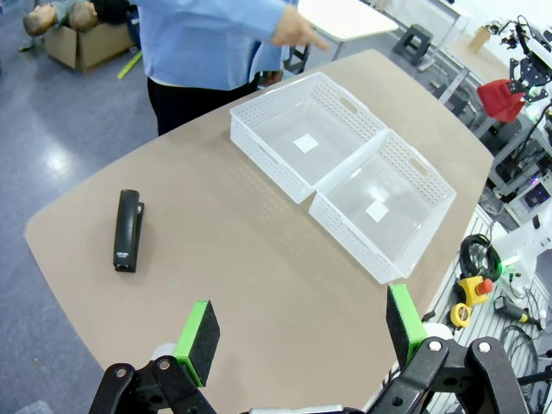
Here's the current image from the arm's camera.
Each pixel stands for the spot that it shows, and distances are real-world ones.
A straight line from point column 95, row 160 to point column 139, row 96 would be 56.0 cm long.
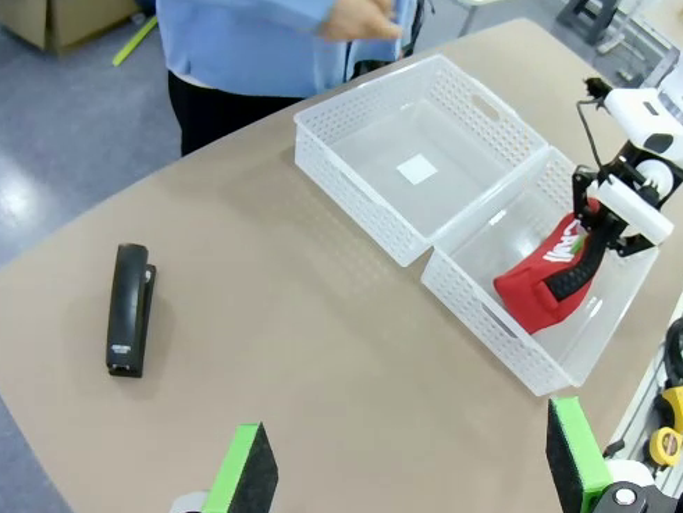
A straight line from point column 379, row 463 to point column 603, row 446 would be 27.7 cm long.
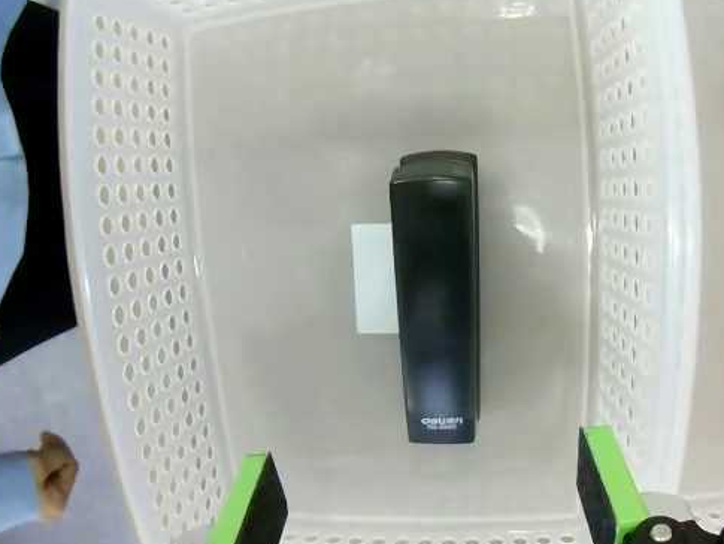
A straight line from point column 423, row 535 to point column 400, row 543 would be 1.2 cm long.
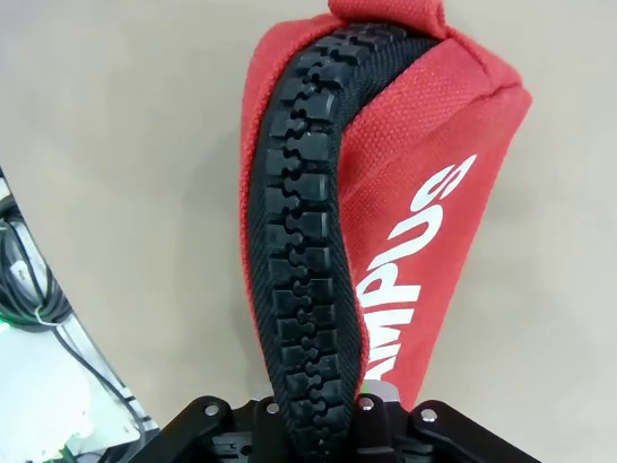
A straight line from point column 403, row 156 to point column 450, row 69 would be 2.5 cm long.
